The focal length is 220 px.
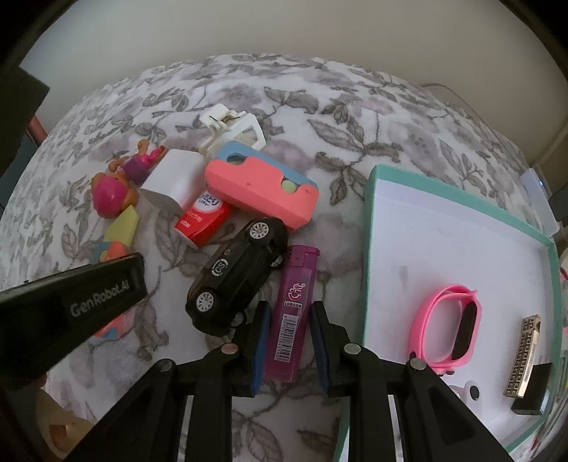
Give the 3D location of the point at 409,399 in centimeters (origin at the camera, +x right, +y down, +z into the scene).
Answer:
(4.2, 5.1, 5.3)

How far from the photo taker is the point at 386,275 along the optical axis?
0.432 feet

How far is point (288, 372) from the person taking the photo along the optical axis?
0.106 m

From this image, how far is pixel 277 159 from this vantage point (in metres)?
0.168

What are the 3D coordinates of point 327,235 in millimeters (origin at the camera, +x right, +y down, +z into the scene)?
(26, -10, 145)

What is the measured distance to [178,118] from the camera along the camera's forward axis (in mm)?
187

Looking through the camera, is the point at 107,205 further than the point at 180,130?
No

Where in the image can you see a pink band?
(451, 323)

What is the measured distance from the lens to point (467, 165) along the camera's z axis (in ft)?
0.587

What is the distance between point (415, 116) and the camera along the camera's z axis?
0.674 ft

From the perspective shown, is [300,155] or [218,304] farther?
[300,155]

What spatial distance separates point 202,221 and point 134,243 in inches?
2.75

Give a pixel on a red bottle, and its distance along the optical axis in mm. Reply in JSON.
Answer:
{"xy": [206, 220], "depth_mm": 129}

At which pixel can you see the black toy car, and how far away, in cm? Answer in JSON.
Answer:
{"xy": [238, 273], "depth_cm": 10.5}

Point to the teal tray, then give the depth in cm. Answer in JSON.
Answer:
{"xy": [458, 198], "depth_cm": 13.2}

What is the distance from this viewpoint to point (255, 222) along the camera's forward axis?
0.369ft

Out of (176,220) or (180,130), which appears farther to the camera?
(180,130)

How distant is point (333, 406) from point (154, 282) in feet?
0.468

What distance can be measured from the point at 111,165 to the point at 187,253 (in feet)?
0.430

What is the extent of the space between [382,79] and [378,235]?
0.294 meters

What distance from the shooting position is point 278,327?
4.47 inches

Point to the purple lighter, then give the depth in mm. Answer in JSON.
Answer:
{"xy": [291, 313], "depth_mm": 117}
